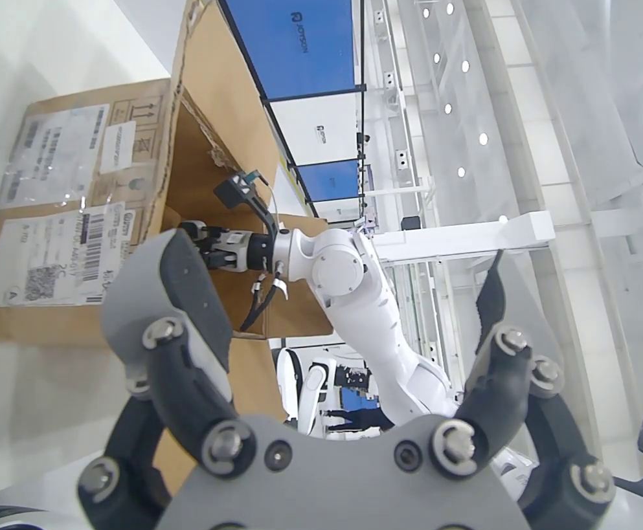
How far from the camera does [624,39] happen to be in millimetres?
3095

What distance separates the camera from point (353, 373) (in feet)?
8.181

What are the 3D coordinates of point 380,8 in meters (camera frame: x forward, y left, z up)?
(5.959, -1.225, 5.490)

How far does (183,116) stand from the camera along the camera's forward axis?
0.339 m

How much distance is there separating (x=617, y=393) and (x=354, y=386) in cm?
440.6

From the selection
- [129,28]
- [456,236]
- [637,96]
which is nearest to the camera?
[129,28]

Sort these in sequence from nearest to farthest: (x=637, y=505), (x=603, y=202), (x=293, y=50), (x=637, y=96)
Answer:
(x=637, y=505)
(x=293, y=50)
(x=637, y=96)
(x=603, y=202)

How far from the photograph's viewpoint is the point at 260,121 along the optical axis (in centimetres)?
49.5

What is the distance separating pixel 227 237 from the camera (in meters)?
0.458

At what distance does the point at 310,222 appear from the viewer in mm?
605

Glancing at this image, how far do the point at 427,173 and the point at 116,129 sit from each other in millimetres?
6754

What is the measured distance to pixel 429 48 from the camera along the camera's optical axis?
5.966m

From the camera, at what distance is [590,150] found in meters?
3.988

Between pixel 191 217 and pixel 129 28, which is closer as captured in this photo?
pixel 129 28

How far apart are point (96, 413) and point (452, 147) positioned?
22.646 ft

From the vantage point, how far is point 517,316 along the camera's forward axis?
88mm

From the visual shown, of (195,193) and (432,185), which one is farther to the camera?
(432,185)

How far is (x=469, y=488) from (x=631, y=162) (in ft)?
18.090

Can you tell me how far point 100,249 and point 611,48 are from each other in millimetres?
5710

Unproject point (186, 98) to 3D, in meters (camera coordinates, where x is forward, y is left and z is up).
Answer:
(0.314, 0.141, 0.174)

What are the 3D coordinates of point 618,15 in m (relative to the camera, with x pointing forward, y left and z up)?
(3.051, -3.739, 3.140)

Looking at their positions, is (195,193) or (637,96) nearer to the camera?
(195,193)

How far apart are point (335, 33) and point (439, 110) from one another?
4.675 meters
